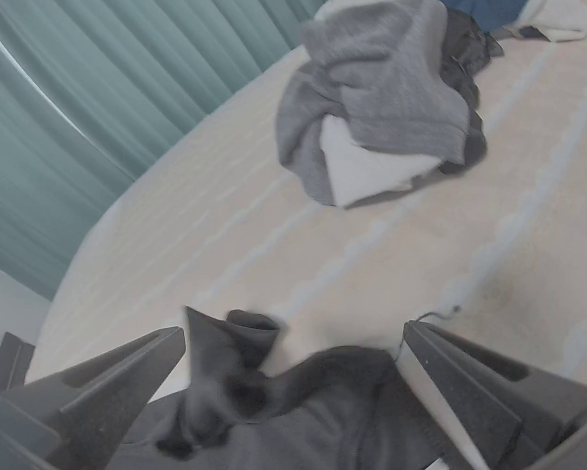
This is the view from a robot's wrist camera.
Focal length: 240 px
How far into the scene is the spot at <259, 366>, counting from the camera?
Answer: 17.3 cm
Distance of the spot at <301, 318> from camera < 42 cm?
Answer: Yes
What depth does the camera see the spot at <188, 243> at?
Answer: 34.5 cm
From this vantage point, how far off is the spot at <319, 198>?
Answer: 23.1 cm
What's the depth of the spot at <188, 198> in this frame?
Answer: 45.5 cm
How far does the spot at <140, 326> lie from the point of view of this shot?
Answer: 29.1 cm
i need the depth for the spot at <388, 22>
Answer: 15.9 cm
